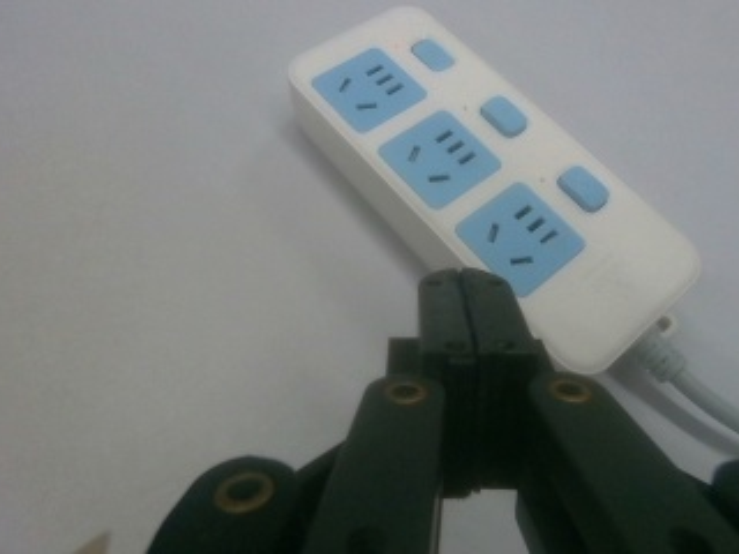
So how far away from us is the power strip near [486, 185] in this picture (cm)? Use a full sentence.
The camera sees the power strip near [486, 185] at a depth of 18.0 cm.
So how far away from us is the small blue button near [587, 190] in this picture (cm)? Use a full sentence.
The camera sees the small blue button near [587, 190] at a depth of 17.9 cm.
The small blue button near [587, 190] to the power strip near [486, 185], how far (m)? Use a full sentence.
The actual distance between the small blue button near [587, 190] and the power strip near [486, 185] is close to 0.036 m.
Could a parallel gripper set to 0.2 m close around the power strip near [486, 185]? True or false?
true
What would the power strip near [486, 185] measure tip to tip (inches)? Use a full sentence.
A ruler laid along the power strip near [486, 185] would read about 6.4 in.
